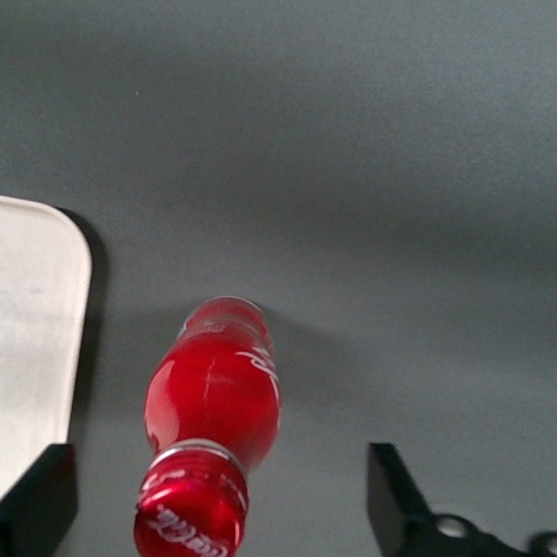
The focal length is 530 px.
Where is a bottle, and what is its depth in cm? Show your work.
Location: (212, 398)
Edges: (148, 433), (271, 444)
Size in the image = √((271 − 148)² + (444 − 433)²) = 123 px
Real size ≈ 4.0 cm
Depth = focal length × real size ÷ size in the image = 530 × 4.0 ÷ 123 = 17.2 cm
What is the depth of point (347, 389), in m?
0.304
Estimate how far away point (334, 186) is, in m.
0.290
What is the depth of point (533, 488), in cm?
31.5
